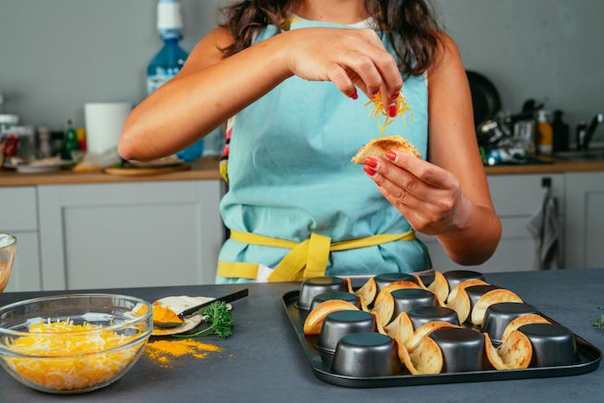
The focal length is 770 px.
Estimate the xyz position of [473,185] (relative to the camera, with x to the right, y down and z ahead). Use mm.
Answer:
(320, -29, 1446)

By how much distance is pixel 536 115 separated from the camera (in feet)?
10.7

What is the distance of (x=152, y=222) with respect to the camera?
8.98 ft

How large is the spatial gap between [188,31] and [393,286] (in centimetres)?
239

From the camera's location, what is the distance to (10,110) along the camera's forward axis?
316cm

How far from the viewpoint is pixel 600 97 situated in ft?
11.0

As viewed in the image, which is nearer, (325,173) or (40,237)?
(325,173)

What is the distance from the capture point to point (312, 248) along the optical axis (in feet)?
4.33

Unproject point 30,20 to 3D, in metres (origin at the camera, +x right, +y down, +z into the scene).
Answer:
(-1.09, -0.73, 3.12)

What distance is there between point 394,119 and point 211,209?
137 centimetres

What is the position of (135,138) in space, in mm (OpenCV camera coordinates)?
(-282, -107, 1311)

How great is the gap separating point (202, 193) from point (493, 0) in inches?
60.1

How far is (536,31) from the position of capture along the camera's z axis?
10.9 feet

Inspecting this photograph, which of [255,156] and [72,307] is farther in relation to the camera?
[255,156]

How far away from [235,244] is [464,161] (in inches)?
18.0

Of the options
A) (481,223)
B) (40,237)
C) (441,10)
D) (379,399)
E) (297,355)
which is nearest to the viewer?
(379,399)

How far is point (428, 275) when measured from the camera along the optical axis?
3.78 ft

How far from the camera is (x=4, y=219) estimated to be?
2660mm

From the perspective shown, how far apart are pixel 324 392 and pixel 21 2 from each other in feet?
9.15

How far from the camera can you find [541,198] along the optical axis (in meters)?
2.81

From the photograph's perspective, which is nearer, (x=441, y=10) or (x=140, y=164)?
(x=140, y=164)

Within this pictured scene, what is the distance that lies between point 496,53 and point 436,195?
2396 millimetres

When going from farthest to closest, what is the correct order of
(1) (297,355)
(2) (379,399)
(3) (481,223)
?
(3) (481,223) > (1) (297,355) > (2) (379,399)
